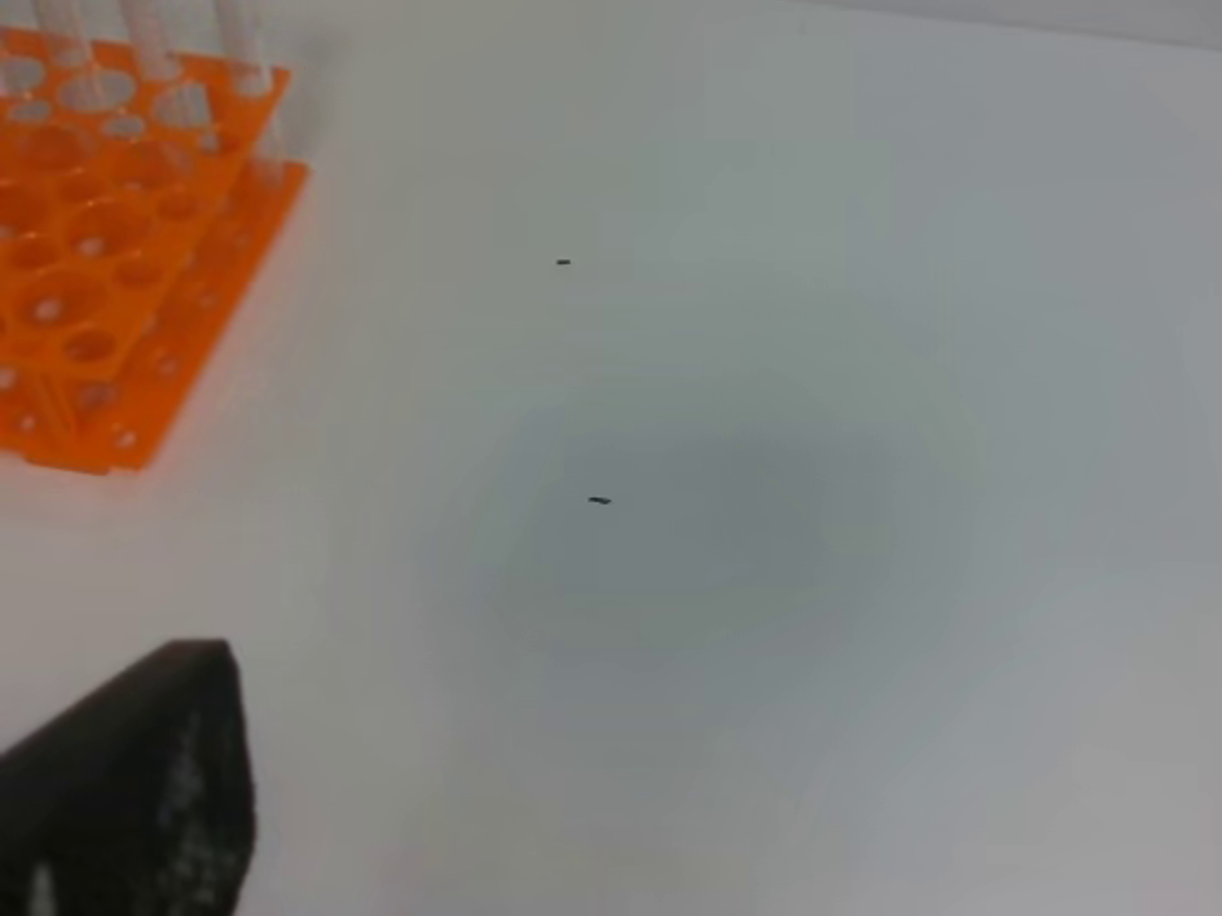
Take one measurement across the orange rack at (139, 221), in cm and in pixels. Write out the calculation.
True span: about 14.1 cm
Edges: (154, 84), (154, 454)
Span in the image = 454 - 84 = 370 px
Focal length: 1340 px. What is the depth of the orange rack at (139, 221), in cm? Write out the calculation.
Depth = focal length * true span / span in the image = 1340 * 14.1 / 370 = 51.1 cm
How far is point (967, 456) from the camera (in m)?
0.505
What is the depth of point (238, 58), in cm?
51.2
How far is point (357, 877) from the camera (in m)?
0.378
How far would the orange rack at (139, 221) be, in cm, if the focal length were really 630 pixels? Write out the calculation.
Depth = focal length * true span / span in the image = 630 * 14.1 / 370 = 24.0 cm
